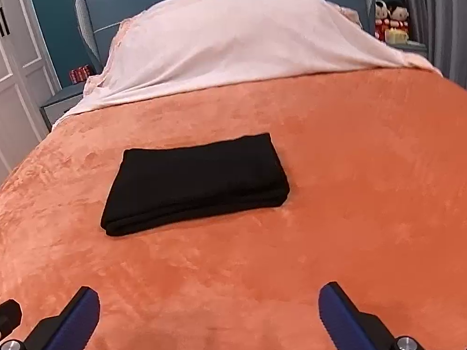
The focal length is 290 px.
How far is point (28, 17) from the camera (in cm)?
148.4
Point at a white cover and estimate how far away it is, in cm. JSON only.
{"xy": [257, 30], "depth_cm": 94.1}
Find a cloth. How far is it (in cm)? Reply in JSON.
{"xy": [180, 184], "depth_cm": 49.6}
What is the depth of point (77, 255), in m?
0.459
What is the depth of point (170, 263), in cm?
41.1
